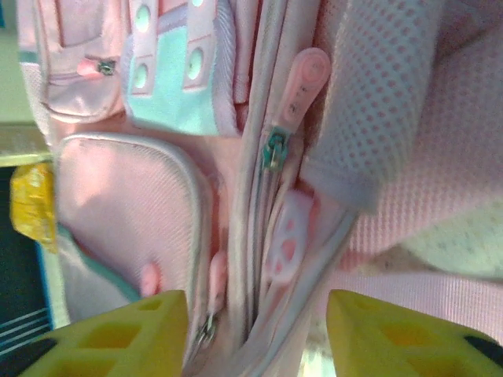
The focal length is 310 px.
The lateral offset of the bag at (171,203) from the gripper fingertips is 4.7 cm to the left.
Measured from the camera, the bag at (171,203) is 17.2 cm away.
